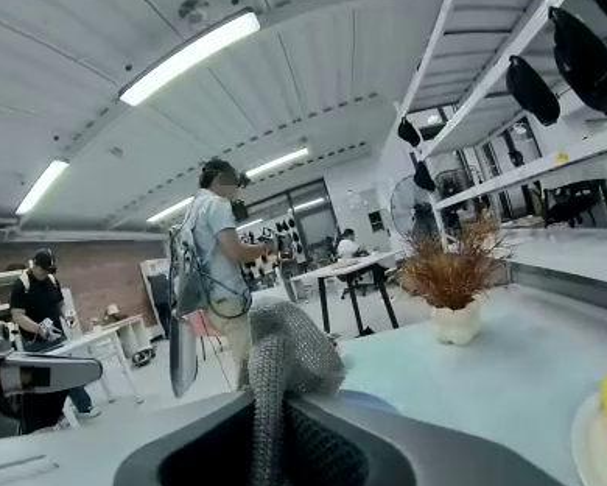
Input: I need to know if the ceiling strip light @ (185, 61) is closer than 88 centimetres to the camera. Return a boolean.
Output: False
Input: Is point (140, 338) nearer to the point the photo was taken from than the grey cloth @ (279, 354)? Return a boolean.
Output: False
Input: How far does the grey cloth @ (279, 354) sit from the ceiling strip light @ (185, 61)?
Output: Somewhere around 2194 millimetres.
